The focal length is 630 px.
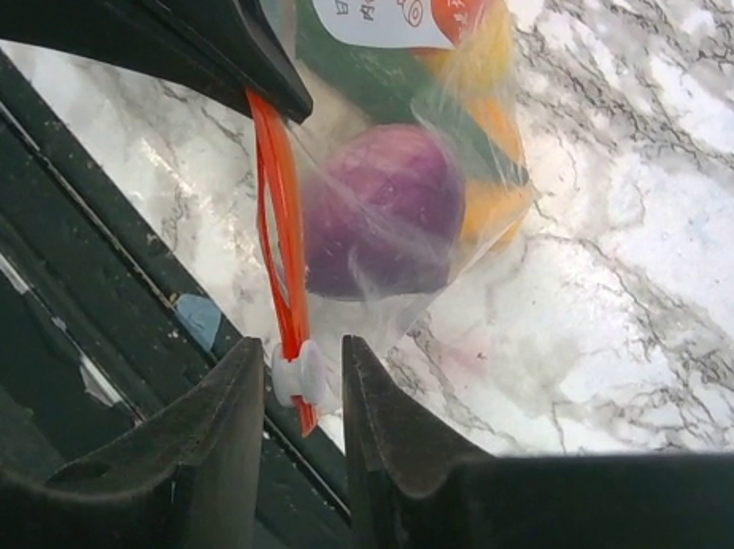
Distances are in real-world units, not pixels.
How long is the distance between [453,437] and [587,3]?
34.2 cm

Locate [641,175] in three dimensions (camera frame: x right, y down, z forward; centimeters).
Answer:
(15.6, -5.7, 36.5)

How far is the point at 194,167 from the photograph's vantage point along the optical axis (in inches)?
15.24

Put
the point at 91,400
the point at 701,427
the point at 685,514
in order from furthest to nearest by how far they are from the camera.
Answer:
the point at 91,400 → the point at 701,427 → the point at 685,514

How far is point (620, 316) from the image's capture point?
0.373 metres

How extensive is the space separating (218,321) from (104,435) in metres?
0.109

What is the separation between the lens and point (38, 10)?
0.104 metres

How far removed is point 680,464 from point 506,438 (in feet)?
1.202

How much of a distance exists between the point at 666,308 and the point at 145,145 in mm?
331

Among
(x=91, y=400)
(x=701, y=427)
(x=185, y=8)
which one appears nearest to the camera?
(x=185, y=8)

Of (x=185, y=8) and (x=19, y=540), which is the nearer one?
(x=19, y=540)

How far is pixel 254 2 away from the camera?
6.14 inches

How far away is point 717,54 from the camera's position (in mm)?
355

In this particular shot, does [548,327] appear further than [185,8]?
Yes

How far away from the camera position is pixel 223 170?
1.265 feet

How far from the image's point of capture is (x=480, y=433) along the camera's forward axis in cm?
38.7

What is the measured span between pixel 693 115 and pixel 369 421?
34.1cm

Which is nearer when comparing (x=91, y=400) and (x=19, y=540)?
(x=19, y=540)

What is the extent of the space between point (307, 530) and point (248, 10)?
0.341 metres

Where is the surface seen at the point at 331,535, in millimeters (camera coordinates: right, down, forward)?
(-23, 168, 403)

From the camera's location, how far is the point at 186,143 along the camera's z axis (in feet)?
1.266

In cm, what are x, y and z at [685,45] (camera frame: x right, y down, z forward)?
(17.8, -12.9, 35.6)

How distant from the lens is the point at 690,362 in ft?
1.221
